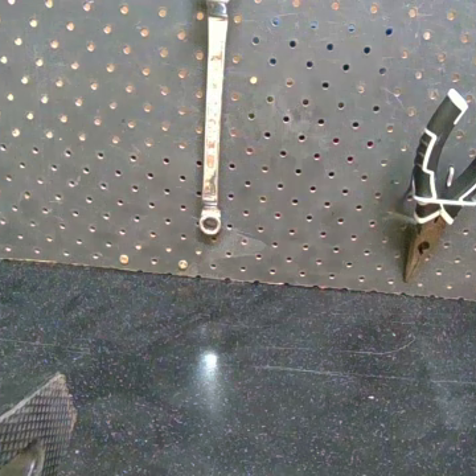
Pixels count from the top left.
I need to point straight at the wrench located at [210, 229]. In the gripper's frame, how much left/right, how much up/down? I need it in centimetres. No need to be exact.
6 centimetres to the left, 8 centimetres down
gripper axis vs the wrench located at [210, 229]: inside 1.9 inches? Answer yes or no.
No
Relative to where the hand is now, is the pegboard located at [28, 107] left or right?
Left
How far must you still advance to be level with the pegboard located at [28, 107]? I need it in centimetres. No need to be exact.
25 centimetres
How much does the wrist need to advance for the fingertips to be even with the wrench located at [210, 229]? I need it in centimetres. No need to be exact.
25 centimetres
